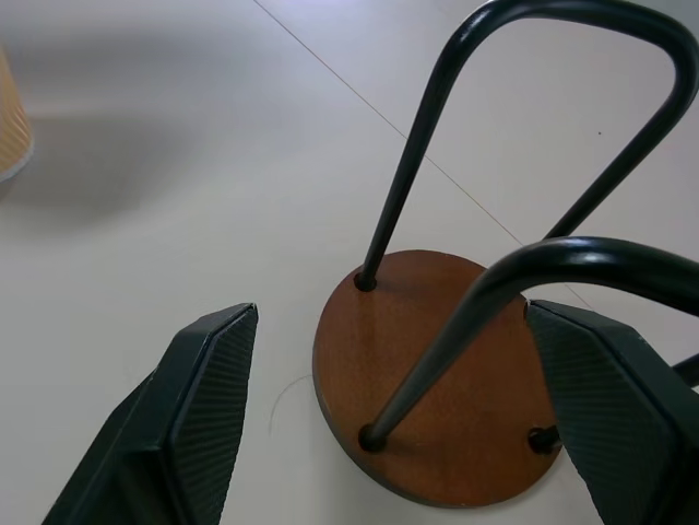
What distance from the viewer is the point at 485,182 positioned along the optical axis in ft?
0.781

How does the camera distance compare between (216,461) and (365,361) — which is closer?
(216,461)

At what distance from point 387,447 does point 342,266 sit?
0.077 m

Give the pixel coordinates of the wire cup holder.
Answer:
(441, 384)

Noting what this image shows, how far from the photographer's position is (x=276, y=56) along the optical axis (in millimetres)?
274

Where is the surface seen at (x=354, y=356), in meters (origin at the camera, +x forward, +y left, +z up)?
(0.163, -0.003, -0.035)

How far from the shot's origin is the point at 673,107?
0.108 m

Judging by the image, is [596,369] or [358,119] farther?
[358,119]

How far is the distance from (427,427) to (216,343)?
10.3 centimetres

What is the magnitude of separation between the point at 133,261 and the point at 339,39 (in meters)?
0.214

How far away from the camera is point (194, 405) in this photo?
2.54 inches

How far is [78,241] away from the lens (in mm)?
176

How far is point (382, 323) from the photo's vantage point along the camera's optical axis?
17.4 cm

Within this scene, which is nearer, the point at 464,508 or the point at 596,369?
the point at 596,369

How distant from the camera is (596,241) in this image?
0.201ft

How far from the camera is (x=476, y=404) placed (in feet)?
0.527

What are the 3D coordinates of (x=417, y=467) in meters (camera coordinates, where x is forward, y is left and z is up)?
(0.144, -0.024, -0.069)
